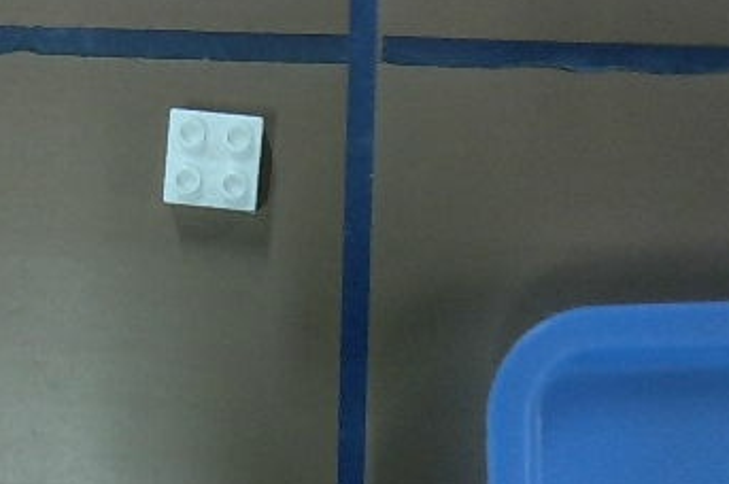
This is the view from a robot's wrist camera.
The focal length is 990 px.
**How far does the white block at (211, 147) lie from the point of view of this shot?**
34.0 cm

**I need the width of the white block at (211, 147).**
3.2 cm

